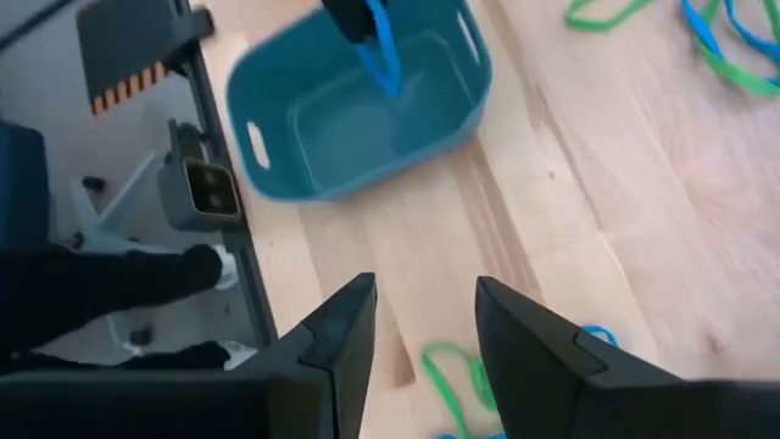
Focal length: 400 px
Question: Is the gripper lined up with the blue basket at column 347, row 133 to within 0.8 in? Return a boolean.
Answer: False

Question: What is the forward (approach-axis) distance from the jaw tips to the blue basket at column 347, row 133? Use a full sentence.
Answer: Along the gripper's pointing direction, the blue basket at column 347, row 133 lies ahead of the fingertips by 19.4 cm.

